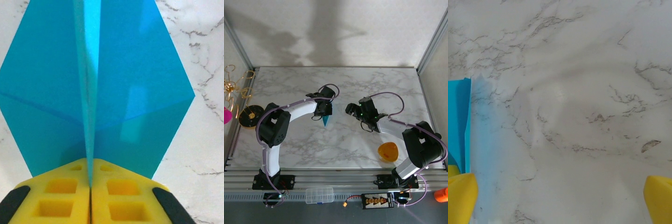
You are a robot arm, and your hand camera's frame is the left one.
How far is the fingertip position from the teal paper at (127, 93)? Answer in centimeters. 4.4 centimeters
